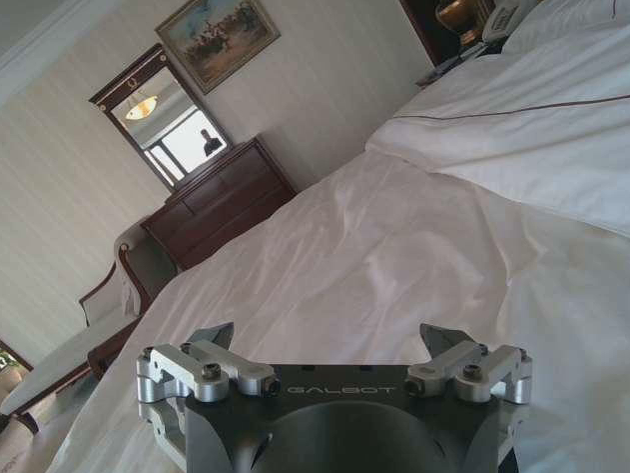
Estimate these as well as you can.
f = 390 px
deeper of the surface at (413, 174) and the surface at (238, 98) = The surface at (238, 98).
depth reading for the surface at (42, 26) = 2.94 m.
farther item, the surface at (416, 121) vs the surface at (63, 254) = The surface at (63, 254).
